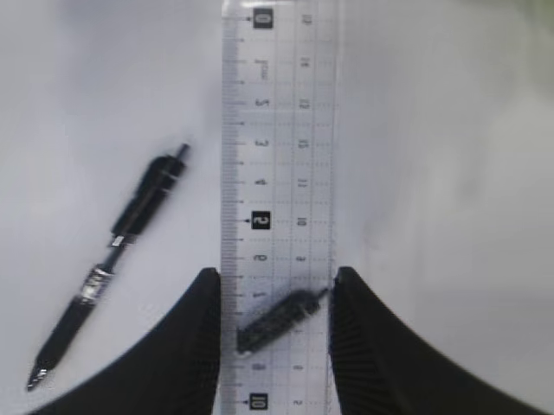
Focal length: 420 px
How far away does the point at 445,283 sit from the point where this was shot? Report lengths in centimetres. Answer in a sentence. The point at 445,283 is at a depth of 24.1 centimetres.
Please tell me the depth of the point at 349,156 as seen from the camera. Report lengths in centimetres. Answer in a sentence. The point at 349,156 has a depth from the camera of 23.0 centimetres.
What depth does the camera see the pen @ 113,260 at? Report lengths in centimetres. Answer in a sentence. The pen @ 113,260 sits 21.5 centimetres from the camera.
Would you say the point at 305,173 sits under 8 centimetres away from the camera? No.
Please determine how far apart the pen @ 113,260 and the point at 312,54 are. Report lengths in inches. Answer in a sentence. The pen @ 113,260 and the point at 312,54 sit about 6.0 inches from each other.
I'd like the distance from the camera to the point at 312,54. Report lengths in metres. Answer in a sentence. Looking through the camera, the point at 312,54 is about 0.117 metres away.
